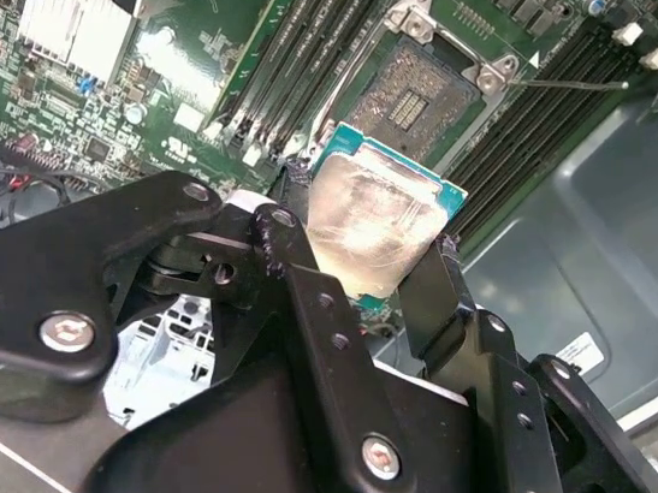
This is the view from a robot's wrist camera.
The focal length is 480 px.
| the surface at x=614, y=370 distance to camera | 183mm |
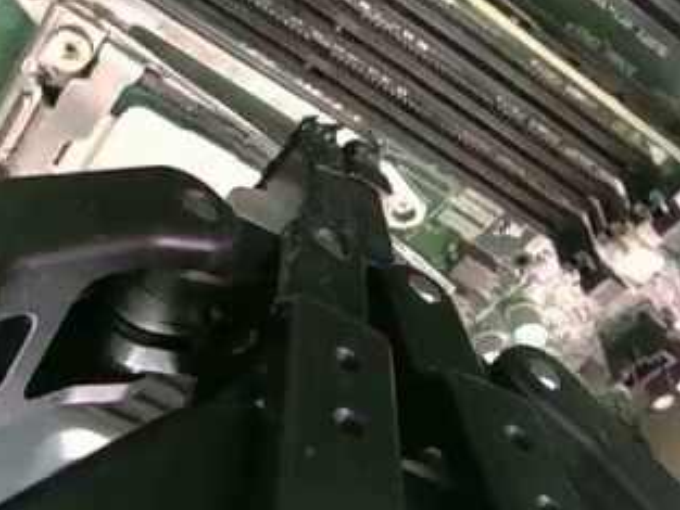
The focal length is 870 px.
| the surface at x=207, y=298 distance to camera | 110mm |
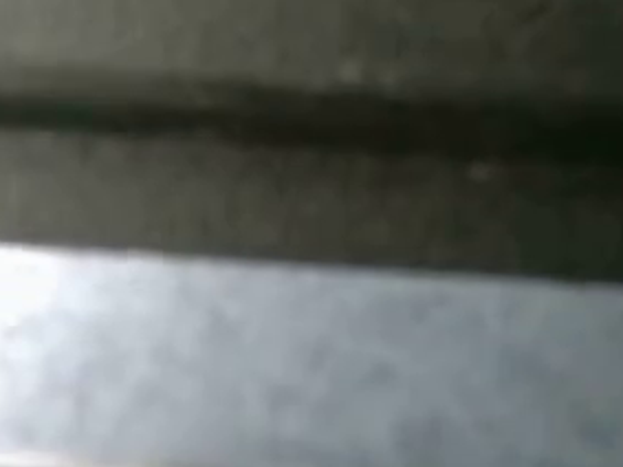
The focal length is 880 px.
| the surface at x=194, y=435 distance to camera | 48mm |
